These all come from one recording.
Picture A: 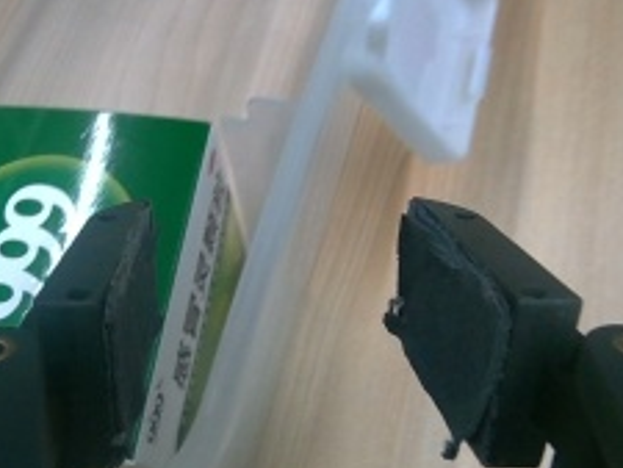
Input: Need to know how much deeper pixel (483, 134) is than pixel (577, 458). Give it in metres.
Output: 0.173 m.
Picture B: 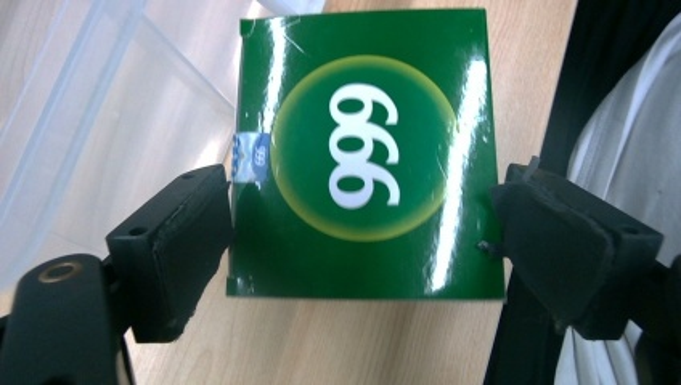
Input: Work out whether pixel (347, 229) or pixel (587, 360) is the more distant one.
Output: Pixel (587, 360).
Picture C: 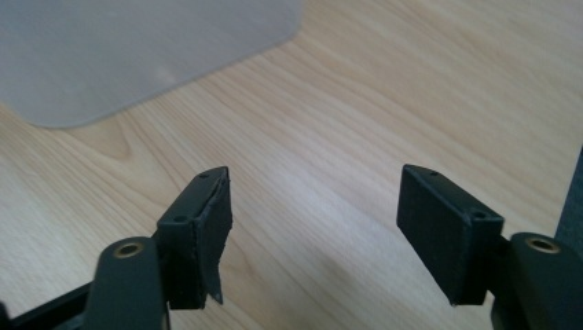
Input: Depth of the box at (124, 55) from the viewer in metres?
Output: 0.174 m.
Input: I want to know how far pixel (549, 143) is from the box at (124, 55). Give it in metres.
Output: 0.263 m.
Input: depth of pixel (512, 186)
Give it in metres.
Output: 0.164 m.
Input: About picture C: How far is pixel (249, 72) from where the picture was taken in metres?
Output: 0.181 m.
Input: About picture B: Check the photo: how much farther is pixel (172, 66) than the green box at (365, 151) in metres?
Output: 0.088 m.
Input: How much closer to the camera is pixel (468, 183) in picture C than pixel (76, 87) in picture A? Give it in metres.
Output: 0.103 m.
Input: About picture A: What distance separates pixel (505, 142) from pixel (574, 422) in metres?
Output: 0.186 m.
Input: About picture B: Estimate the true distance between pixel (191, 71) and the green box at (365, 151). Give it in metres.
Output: 0.137 m.
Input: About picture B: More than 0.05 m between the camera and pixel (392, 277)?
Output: Yes.
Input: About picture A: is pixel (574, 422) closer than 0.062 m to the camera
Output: No.
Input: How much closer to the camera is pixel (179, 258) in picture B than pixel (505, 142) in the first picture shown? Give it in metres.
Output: 0.174 m.
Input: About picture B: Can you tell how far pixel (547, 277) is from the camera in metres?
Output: 0.081 m.
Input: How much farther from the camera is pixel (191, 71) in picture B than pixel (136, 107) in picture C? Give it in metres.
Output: 0.037 m.
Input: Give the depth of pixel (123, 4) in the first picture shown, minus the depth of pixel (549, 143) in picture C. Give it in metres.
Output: 0.106 m.
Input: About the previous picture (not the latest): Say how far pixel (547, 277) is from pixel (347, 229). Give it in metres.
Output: 0.052 m.
